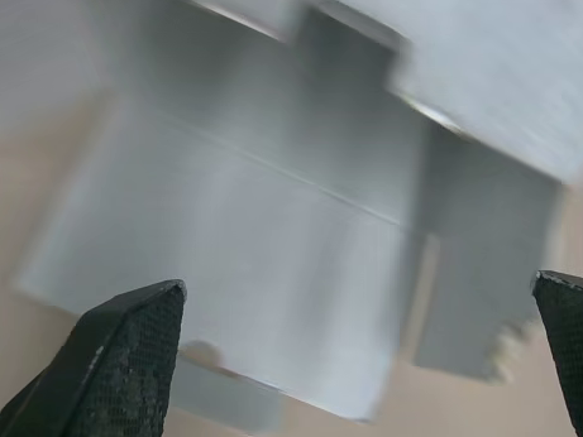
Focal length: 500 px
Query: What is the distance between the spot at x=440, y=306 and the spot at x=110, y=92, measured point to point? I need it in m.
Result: 0.160 metres.
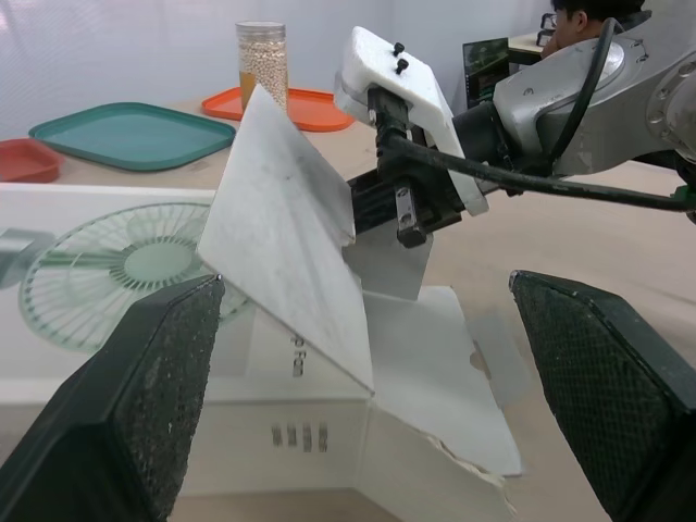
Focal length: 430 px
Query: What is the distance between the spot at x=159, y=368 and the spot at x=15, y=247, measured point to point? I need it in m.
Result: 0.185 metres.
